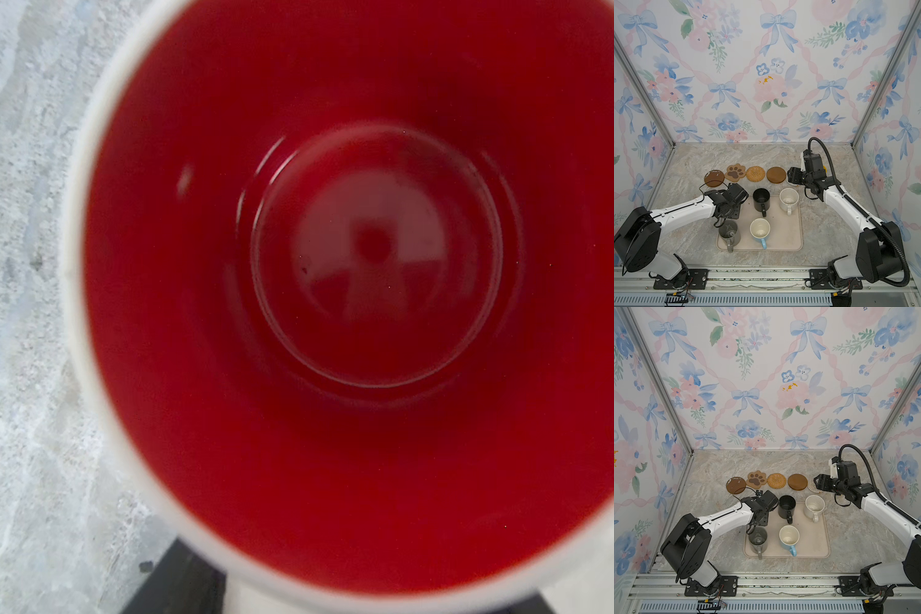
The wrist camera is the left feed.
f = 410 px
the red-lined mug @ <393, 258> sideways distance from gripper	right 2.1 centimetres
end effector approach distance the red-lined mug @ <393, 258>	5.4 centimetres
